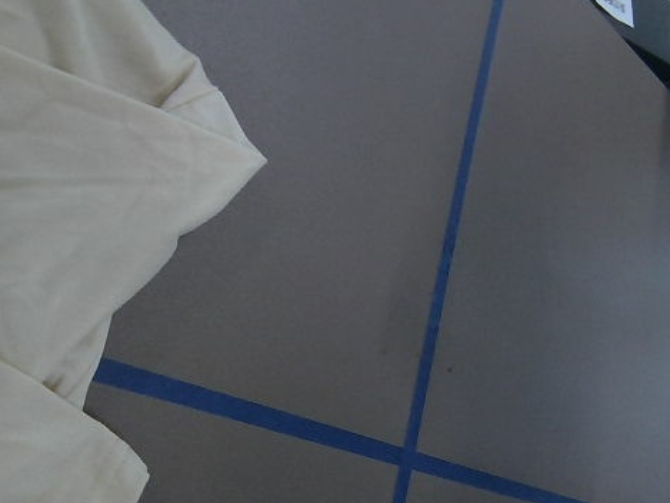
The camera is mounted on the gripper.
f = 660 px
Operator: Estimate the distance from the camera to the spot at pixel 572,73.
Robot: approximately 21.1 in
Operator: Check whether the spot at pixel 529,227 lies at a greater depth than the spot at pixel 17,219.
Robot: yes
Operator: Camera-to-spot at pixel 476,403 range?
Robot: approximately 16.1 in
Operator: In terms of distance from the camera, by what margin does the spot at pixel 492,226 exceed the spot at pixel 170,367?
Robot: approximately 6.2 in
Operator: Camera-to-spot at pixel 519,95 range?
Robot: approximately 19.0 in
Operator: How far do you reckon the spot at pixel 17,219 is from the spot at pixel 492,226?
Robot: approximately 11.6 in
